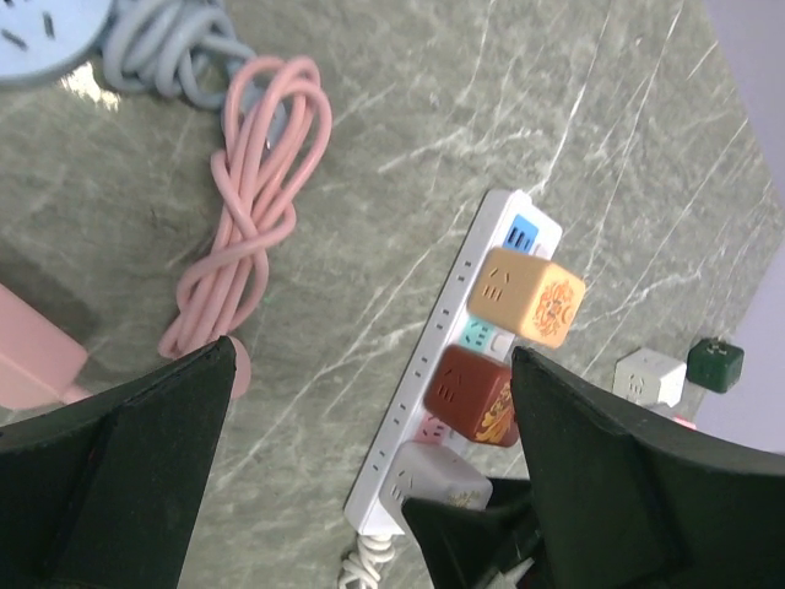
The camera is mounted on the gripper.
Question: If the arm is centered on the white power strip and needs to be centered on the tan plug at (534, 301), does it move right or left in the camera view?
[A] left [B] right
Answer: B

Question: If I rotate the picture 90 degrees clockwise, is the gripper below or above the red fish plug at (472, 393)?
[A] below [B] above
Answer: B

Question: If the image were wrongly displayed as its mirror image, which way would one look from the white power strip to find the tan plug at (534, 301), right or left?
[A] left [B] right
Answer: A

Question: I want to add a text label beside the red fish plug at (472, 393) on its side facing the gripper. Should it go to the left or right of the red fish plug at (472, 393)?
[A] right [B] left
Answer: B

